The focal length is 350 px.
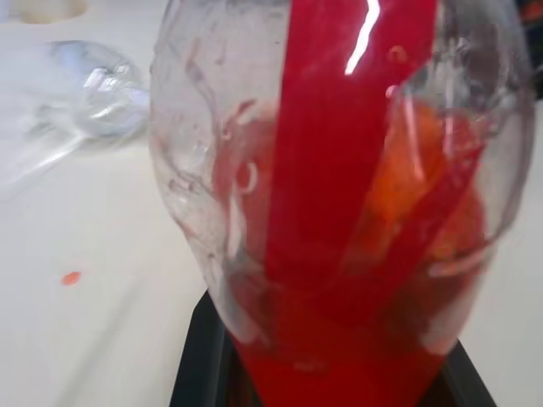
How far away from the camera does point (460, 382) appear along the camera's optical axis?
0.063 meters

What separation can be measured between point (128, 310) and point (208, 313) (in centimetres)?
11.6

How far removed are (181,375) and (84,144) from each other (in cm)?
26.2

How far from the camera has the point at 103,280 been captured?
0.591ft

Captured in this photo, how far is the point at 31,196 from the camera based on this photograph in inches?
9.25

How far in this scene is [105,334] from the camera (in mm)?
158

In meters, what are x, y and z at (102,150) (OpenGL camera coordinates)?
(-0.130, 0.041, -0.266)

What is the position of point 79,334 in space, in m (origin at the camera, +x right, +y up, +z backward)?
(-0.090, -0.061, -0.159)

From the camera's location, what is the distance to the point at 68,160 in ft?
0.858

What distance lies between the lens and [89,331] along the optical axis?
0.160 metres

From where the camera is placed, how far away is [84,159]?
0.260m

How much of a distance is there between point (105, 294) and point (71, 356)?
3.2cm

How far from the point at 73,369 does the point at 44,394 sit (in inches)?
0.50

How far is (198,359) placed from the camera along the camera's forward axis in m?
0.062

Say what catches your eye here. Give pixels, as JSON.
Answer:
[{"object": "red drink", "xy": [344, 214]}]
